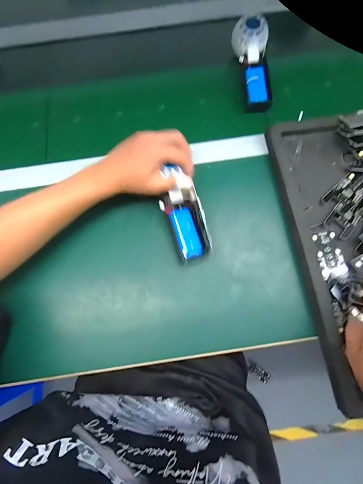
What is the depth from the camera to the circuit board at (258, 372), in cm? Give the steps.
Opposite edges: (246, 362), (269, 380)
Actual size parallel to the image plane ≈ 11.4 cm
Apparent size = sqrt((269 - 246)^2 + (380 - 362)^2) = 29 px
Focal length ≈ 250 px
Depth = focal length * actual size / apparent size = 250 * 11.4 / 29 = 98.3 cm
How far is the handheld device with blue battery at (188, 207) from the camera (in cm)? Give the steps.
Opposite edges: (165, 164), (199, 258)
Actual size parallel to the image plane ≈ 14.6 cm
Apparent size = sqrt((199 - 165)^2 + (258 - 164)^2) = 100 px
Depth = focal length * actual size / apparent size = 250 * 14.6 / 100 = 36.5 cm
